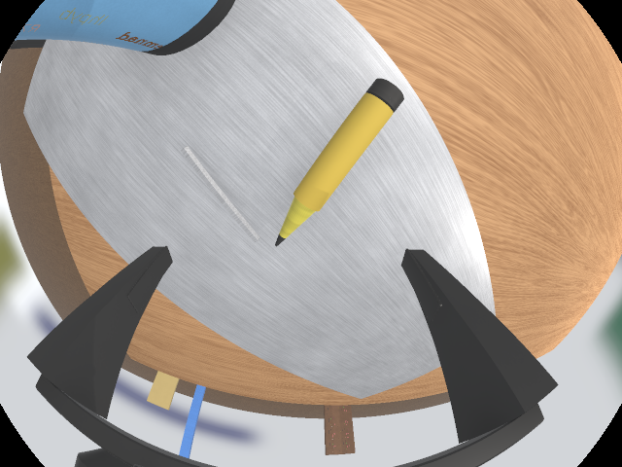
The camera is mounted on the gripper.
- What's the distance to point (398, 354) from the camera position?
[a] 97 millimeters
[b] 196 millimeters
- b
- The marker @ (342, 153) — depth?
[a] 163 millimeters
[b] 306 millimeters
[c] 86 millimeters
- c
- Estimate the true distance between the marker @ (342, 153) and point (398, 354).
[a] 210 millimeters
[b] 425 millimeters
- a
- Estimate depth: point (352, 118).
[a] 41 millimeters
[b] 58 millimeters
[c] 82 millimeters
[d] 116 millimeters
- c
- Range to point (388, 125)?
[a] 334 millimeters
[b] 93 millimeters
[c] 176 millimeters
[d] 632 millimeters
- b
